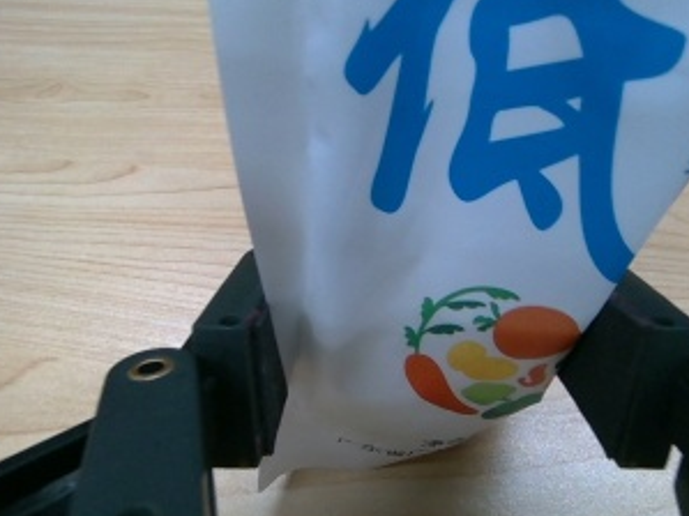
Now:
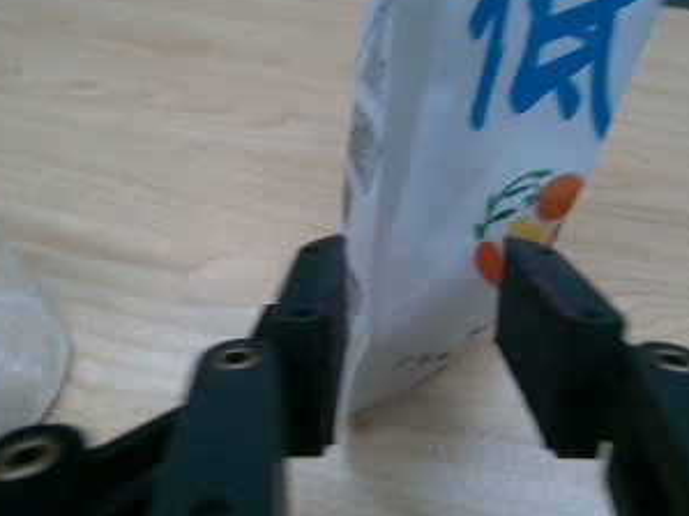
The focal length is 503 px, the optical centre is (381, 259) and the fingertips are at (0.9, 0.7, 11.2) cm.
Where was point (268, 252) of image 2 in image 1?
[101, 348]
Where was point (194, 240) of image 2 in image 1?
[11, 344]
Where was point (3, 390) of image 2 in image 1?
out of view
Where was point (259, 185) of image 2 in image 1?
[98, 258]
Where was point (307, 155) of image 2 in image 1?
[159, 211]
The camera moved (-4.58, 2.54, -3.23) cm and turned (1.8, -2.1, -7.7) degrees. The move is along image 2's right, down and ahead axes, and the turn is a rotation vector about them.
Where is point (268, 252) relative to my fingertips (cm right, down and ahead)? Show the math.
Match in image 1: (101, 348)
Lens distortion: small
Corrected for the turn = (101, 348) rotated by (-1.8, 2.1, 7.7) degrees = (113, 326)
Shift in x = 113 − 268 = -155 px
Pixels from centre = 113 − 381 = -268 px
Depth = (focal length × move right − pixels from centre × move ahead) / shift = (503 × (-4.58) − (-268) × (-3.23)) / (-155) = (-2303.74 − 865.64) / (-155) = -3169.38 / (-155) = 20.4 cm
Right of the camera = (x − centre x) × depth / focal length = (268 − 381) × 20.4 / 503 = -4.6 cm
Down from the camera = (y − centre y) × depth / focal length = (252 − 259) × 20.4 / 503 = -0.3 cm
From the fingertips = (right, down, depth) − fingertips = (-4.6, -0.3, 20.4) − (0.9, 0.7, 11.2) = (-5.5, -1.0, 9.2) cm
Is that point where the fingertips would close? no
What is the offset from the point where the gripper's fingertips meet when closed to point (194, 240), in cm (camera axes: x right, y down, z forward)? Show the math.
Match in image 1: (11, 344)
Lens distortion: small
Corrected for the turn = (11, 344) rotated by (-1.8, 2.1, 7.7) degrees = (28, 310)
Shift in x = 28 − 194 = -166 px
Pixels from centre = 28 − 381 = -353 px
Depth = (focal length × move right − pixels from centre × move ahead) / shift = (503 × (-4.58) − (-353) × (-3.23)) / (-166) = (-2303.74 − 1140.19) / (-166) = -3443.93 / (-166) = 20.7 cm
Right of the camera = (x − centre x) × depth / focal length = (194 − 381) × 20.7 / 503 = -7.7 cm
Down from the camera = (y − centre y) × depth / focal length = (240 − 259) × 20.7 / 503 = -0.8 cm
From the fingertips = (right, down, depth) − fingertips = (-7.7, -0.8, 20.7) − (0.9, 0.7, 11.2) = (-8.6, -1.5, 9.5) cm
Is that point where the fingertips would close? no
